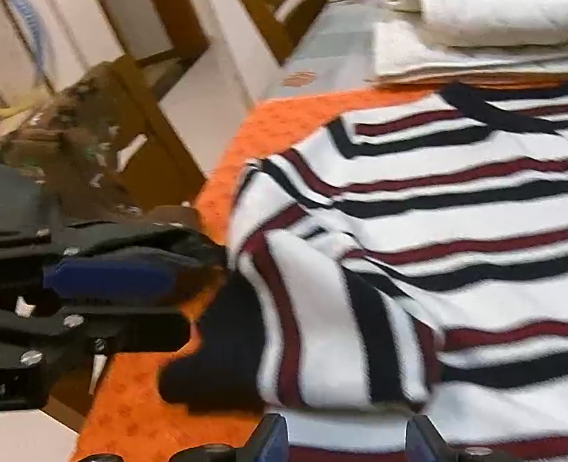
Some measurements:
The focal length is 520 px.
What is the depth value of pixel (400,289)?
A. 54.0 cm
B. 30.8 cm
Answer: B. 30.8 cm
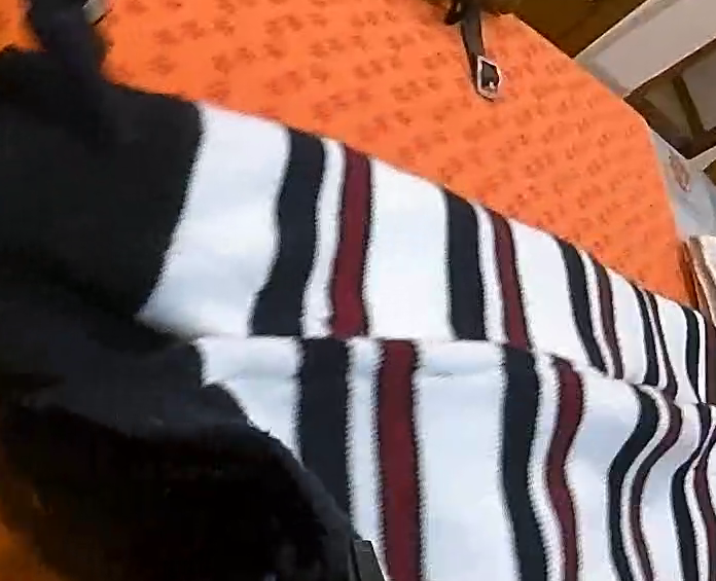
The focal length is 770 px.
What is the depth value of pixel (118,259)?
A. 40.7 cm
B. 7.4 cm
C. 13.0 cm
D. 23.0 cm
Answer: D. 23.0 cm
